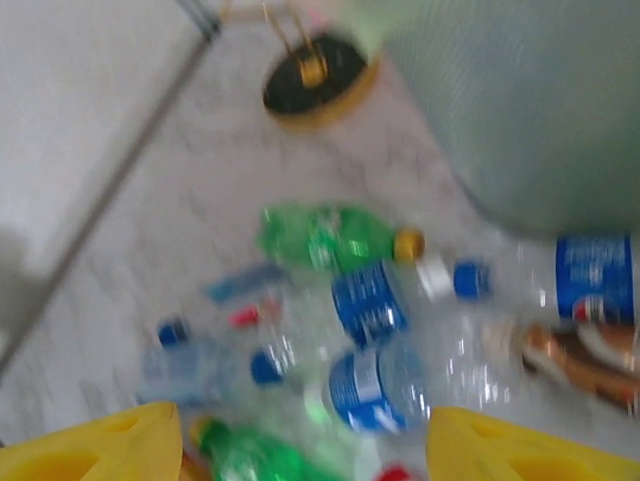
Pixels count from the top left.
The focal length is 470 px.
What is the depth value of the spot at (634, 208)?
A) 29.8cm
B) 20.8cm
A)
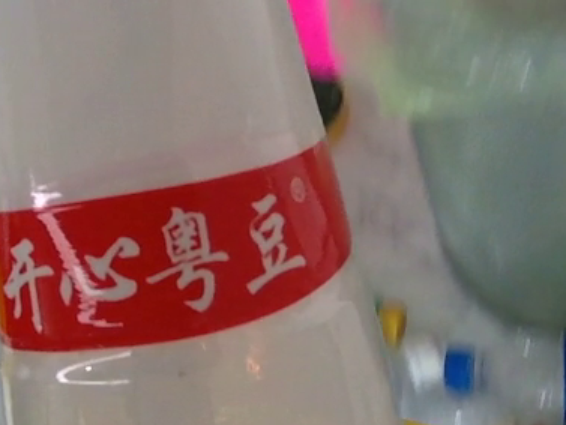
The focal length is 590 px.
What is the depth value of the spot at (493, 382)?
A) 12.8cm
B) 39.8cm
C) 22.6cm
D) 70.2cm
B)
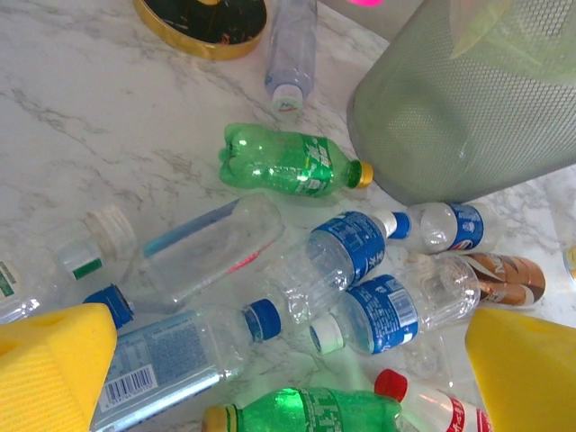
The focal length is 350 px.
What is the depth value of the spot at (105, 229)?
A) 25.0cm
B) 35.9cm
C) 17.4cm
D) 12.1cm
A)
